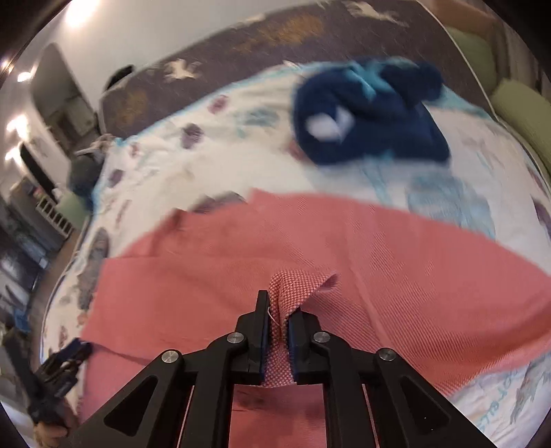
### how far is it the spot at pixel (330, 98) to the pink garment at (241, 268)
Estimated: 19 cm.

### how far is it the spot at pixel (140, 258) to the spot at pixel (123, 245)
Estimated: 13 cm.

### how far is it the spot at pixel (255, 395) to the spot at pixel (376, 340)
Estimated: 9 cm.

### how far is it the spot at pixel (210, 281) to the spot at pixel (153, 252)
Estimated: 12 cm.

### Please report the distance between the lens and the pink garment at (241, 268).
Roughly 18 cm from the viewpoint.

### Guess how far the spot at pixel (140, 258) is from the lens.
Depth: 24 cm.

